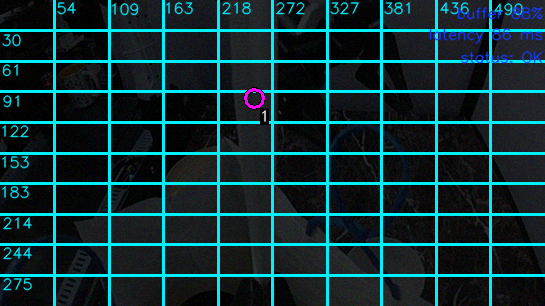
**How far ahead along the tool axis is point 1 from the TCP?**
0.6 centimeters

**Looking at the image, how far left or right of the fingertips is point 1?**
Left by 0.2 centimeters

